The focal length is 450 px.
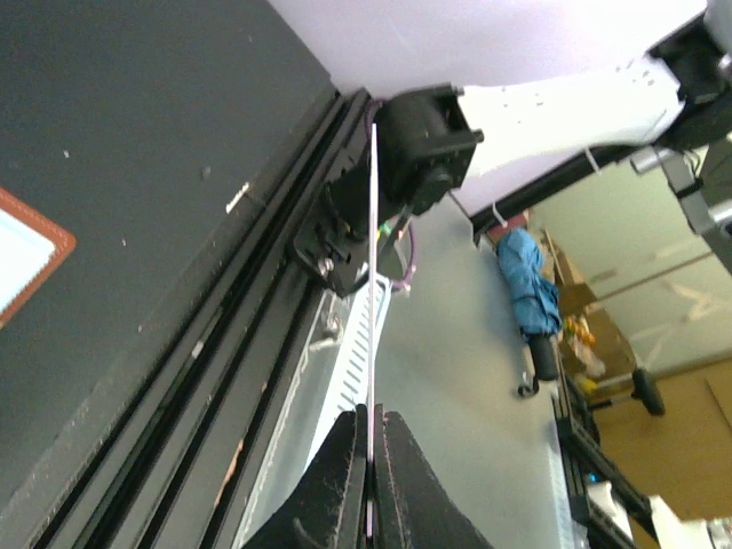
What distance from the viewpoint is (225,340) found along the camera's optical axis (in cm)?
28.5

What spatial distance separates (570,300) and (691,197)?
282.1 centimetres

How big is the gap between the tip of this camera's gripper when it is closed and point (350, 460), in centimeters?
2.8

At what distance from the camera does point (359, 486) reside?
6.1 centimetres

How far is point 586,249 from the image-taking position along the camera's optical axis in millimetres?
3217

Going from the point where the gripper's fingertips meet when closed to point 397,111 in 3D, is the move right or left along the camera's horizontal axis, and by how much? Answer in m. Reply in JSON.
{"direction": "right", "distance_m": 0.024}

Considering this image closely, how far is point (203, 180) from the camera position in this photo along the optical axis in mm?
334

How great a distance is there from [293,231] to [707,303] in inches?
144.70

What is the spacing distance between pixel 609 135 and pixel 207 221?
0.343 metres

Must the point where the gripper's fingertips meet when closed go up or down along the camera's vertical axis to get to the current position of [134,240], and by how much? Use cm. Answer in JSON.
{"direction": "up", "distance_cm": 5.5}

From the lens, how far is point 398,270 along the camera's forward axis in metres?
0.493

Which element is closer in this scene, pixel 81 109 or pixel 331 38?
pixel 81 109

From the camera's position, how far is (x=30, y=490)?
182 millimetres

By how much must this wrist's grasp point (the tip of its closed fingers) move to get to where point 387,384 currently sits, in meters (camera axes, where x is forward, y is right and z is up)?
(0.300, 0.017, -0.061)

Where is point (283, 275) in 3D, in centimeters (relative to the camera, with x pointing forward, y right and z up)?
(35.7, -6.7, 0.2)

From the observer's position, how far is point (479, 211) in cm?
76.2

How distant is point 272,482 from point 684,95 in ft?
1.454

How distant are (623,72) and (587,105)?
0.173 ft

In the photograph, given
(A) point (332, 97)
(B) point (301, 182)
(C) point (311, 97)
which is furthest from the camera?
(A) point (332, 97)

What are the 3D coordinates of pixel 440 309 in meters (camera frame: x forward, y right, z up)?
(0.543, 0.089, -0.038)

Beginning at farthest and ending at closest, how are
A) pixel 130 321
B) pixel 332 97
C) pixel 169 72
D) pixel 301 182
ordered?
pixel 332 97 → pixel 301 182 → pixel 169 72 → pixel 130 321

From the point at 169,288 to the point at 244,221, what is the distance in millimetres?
98

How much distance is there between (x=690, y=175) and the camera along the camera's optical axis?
2.228ft

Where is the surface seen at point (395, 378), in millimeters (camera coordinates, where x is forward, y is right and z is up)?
(410, 26, -91)

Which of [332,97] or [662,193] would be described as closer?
[332,97]

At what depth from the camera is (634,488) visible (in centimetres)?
73.5

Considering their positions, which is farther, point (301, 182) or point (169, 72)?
point (301, 182)
